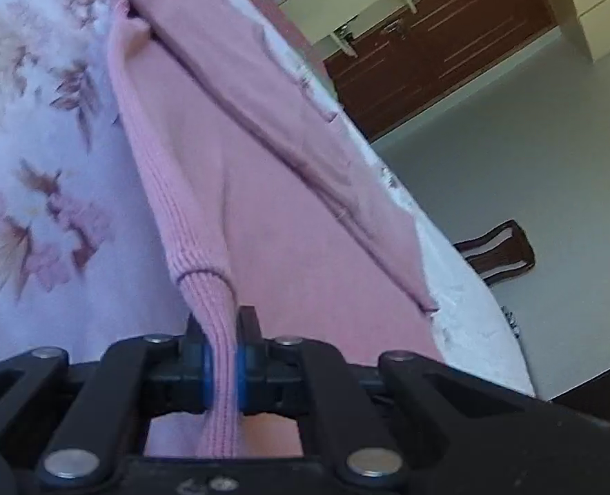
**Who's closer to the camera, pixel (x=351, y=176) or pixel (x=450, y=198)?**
Pixel (x=351, y=176) is closest.

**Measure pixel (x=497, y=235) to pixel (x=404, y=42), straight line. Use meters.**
I get 1.43 m.

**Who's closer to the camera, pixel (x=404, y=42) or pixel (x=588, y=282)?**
Pixel (x=588, y=282) is the nearer one.

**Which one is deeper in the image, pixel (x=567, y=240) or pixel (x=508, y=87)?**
I'd go with pixel (x=508, y=87).

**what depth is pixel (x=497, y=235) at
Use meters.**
Maybe 2.91 m.

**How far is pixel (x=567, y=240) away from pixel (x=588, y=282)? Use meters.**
My estimate is 0.29 m.

